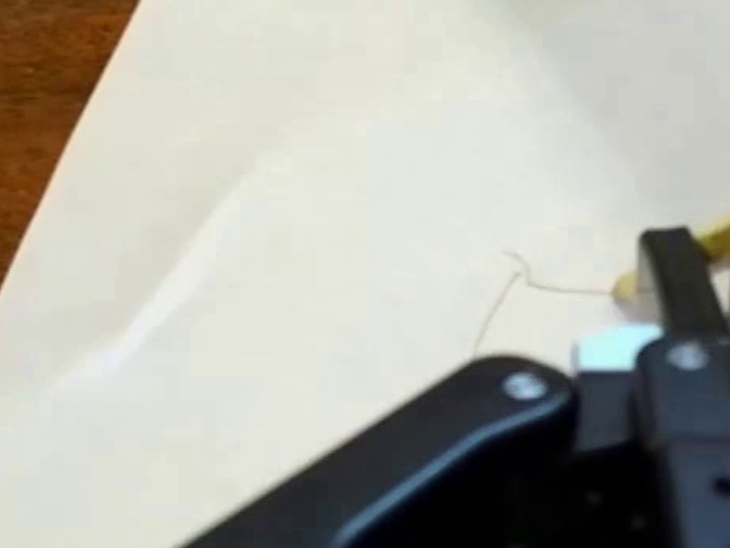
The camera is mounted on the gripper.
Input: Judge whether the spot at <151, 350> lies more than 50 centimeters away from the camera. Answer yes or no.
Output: no
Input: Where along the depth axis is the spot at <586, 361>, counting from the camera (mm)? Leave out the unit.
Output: 137
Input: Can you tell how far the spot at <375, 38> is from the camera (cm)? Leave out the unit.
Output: 25.7
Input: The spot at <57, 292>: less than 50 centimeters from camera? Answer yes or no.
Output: yes
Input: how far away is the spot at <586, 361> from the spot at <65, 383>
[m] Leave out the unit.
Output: 0.147
